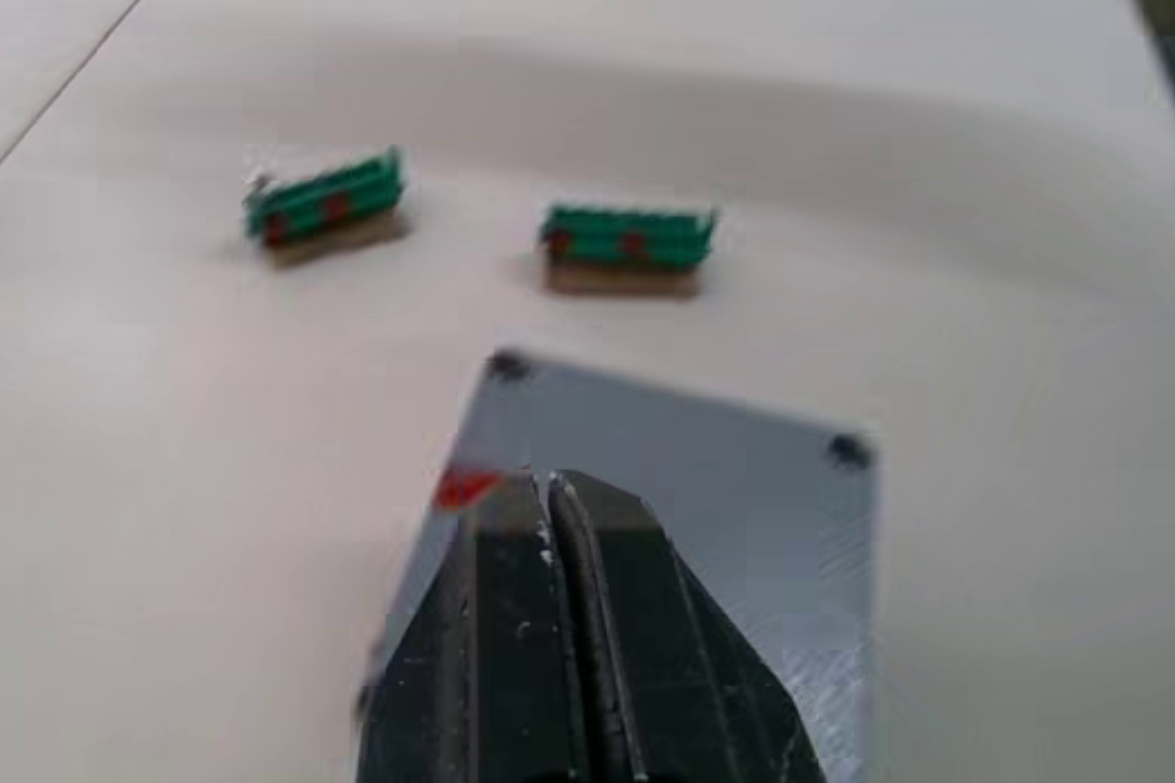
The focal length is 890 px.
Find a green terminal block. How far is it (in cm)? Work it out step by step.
Pixel: (601, 251)
Endpoints: (541, 248), (706, 253)
Span in pixels = sqrt((706 - 541)**2 + (253 - 248)**2) = 165 px
Physical span ~ 4.4 cm
Distance from the camera = focal length * physical span / span in pixels = 890 * 4.4 / 165 = 23.7 cm
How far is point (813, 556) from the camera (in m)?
0.135
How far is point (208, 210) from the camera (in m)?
0.260
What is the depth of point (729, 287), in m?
0.244
